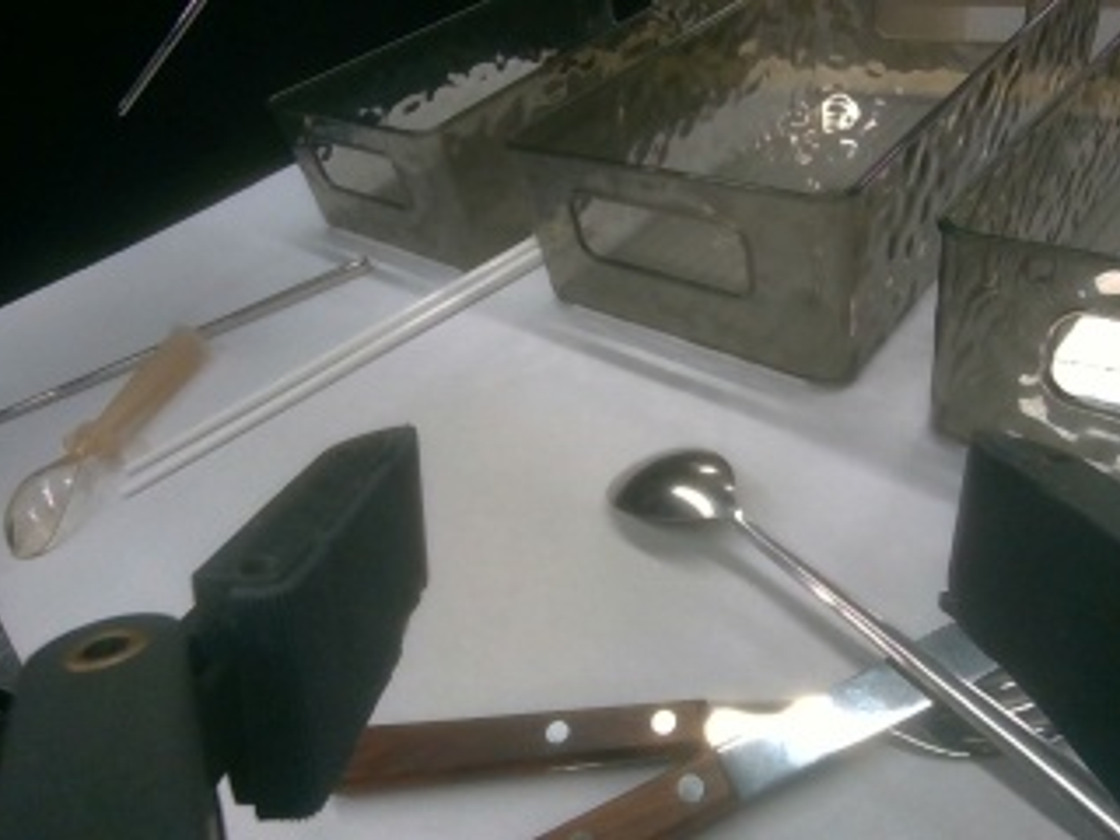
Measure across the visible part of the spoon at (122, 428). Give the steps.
Physical size ≈ 12.0 cm
Edges: (8, 542), (204, 347)
Apparent size = √((204 − 8)² + (542 − 347)²) = 276 px
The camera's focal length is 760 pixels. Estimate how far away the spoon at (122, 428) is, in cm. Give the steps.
Distance from the camera = focal length × physical size / apparent size = 760 × 12.0 / 276 = 33.0 cm
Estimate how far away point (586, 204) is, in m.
0.298
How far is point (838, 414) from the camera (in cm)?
26.6
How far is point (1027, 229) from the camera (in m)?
0.259
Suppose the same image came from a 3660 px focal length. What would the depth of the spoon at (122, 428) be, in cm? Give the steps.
Distance from the camera = focal length × physical size / apparent size = 3660 × 12.0 / 276 = 159.1 cm
